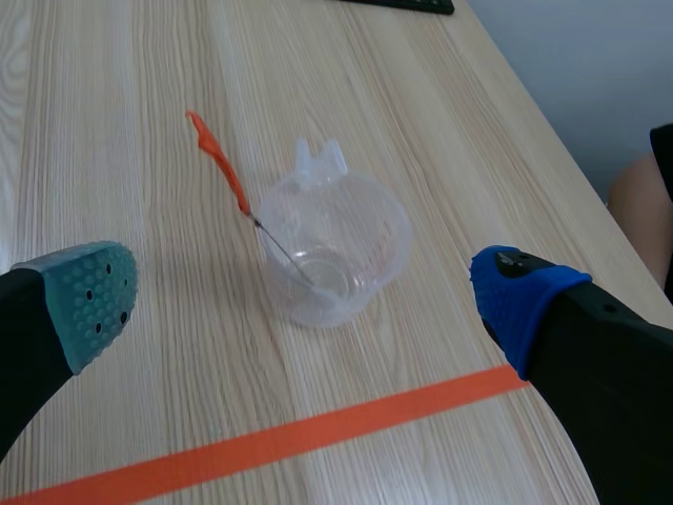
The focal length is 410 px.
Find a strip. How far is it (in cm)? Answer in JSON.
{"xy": [174, 472], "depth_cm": 24.0}
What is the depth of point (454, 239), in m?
0.384
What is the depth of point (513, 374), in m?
0.329
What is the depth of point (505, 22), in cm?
68.5
